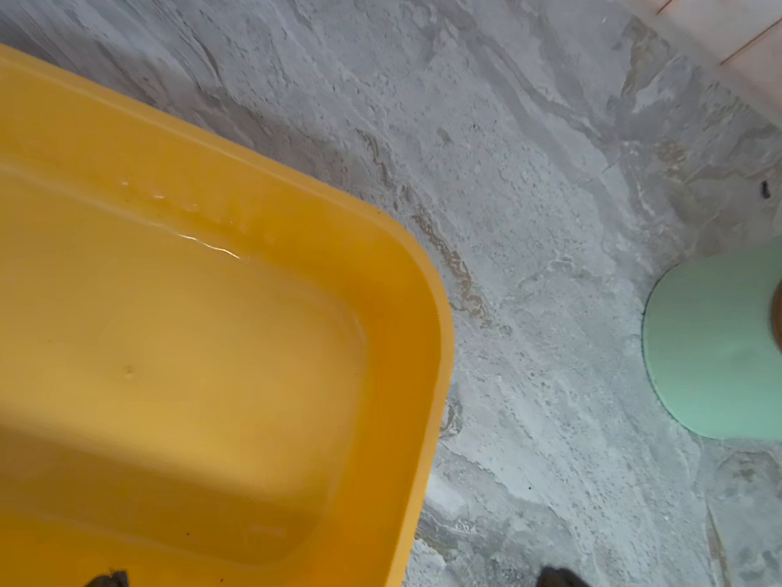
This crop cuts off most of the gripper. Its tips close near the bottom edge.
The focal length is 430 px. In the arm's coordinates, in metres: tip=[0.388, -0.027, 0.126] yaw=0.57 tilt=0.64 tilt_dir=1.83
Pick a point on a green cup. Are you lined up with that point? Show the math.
Green cup: at (724, 361)
Spot straight below the gripper: (279, 490)
Error right in the image ≈ 0.206 m
Error up in the image ≈ 0.056 m
Image right, in the arm's axes = (cos(yaw), sin(yaw)) = (cos(0.57), sin(0.57)) = (0.842, 0.540)
Image up, in the arm's axes = (-sin(yaw), cos(yaw)) = (-0.540, 0.842)
Move = error right · image right + error up · image up = 0.206 · (0.842, 0.540) + 0.056 · (-0.540, 0.842) = (0.143, 0.158) m
Target = tip + move = (0.388, -0.027) + (0.143, 0.158) = (0.531, 0.131) m
Length of the move = √(0.143² + 0.158²) = 0.213 m
Lined up (within 0.02 m)? 0.213 ≥ 0.02, so no
